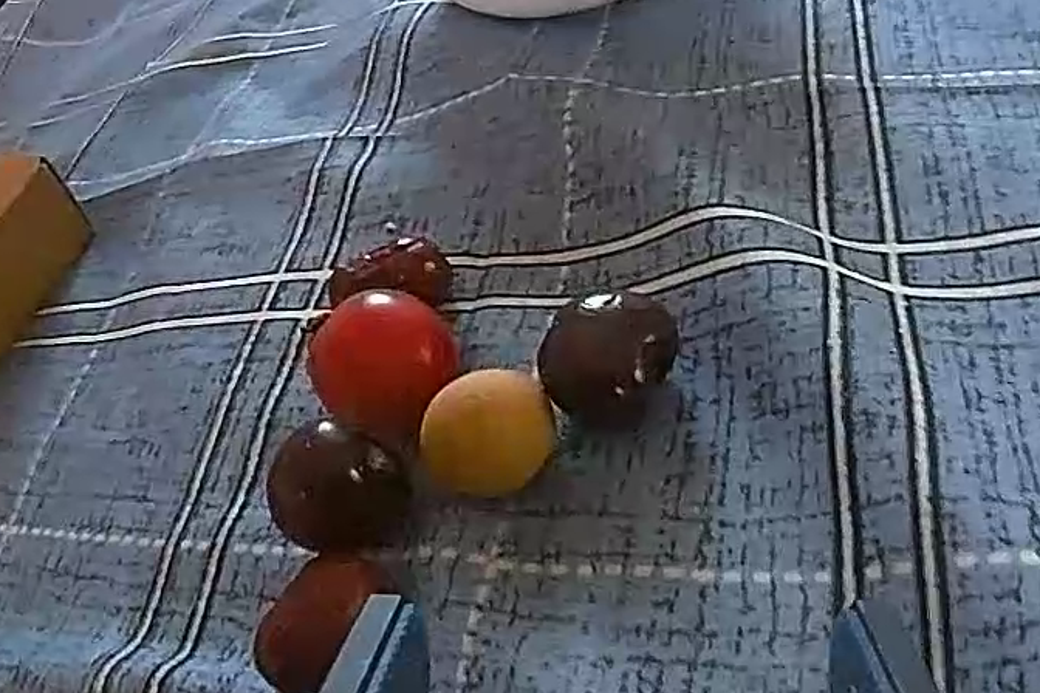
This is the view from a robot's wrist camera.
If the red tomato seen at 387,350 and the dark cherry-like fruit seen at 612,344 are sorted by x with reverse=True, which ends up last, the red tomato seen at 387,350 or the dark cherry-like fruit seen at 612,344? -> The red tomato.
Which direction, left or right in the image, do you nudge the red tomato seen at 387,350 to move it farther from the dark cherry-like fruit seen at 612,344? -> Left.
